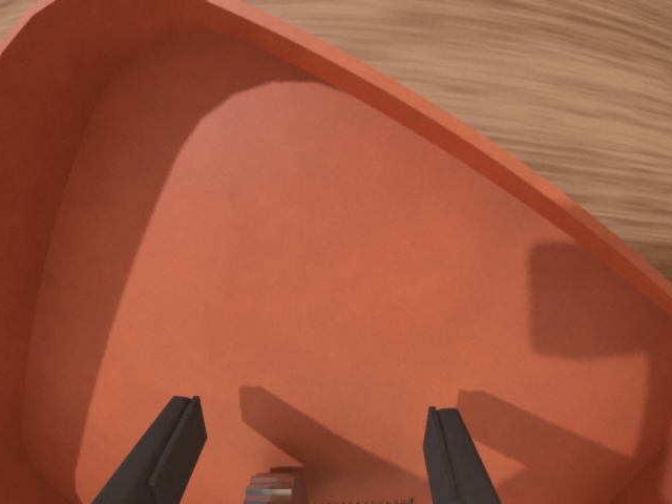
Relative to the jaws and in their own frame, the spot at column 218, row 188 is 3 cm left, 6 cm up and 2 cm forward.
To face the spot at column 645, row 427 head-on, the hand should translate 13 cm right and 3 cm down.
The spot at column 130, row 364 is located 7 cm from the end effector's fingertips.
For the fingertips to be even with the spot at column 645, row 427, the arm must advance 2 cm.
